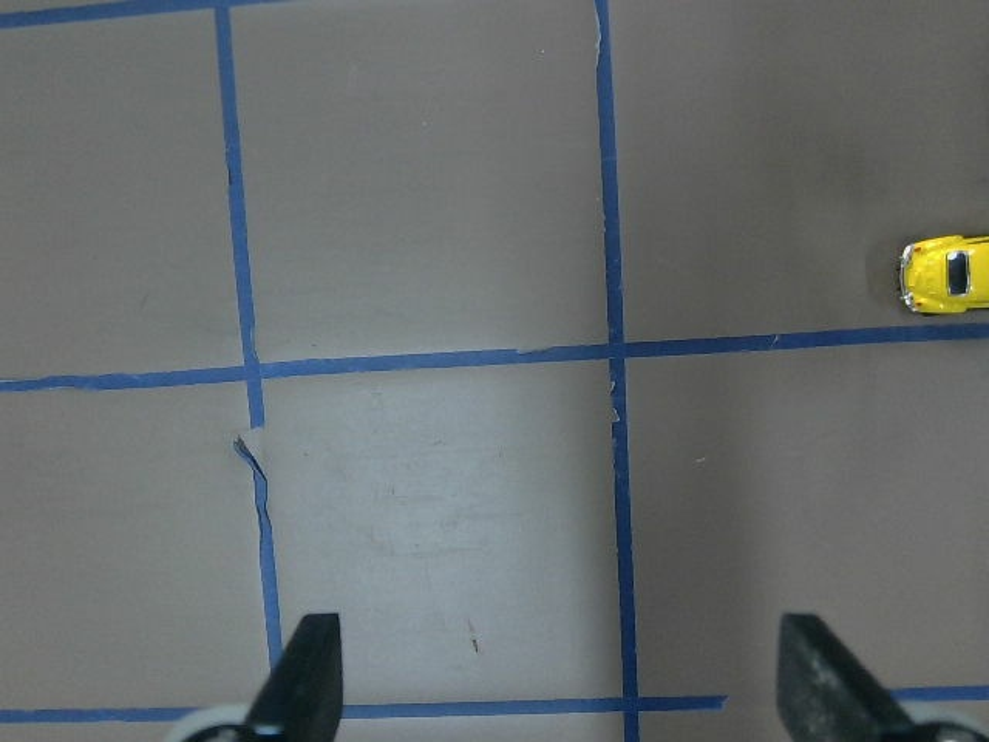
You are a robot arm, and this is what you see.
The left-right offset of the yellow beetle car at 943,269 with respect to the end effector is 25.2cm to the right.
According to the wrist camera, the yellow beetle car at 943,269 sits relative to the claw's center line at 9.1cm up.
In the pointing direction, the distance still to close between the jaws and the yellow beetle car at 943,269 is 27.5cm.
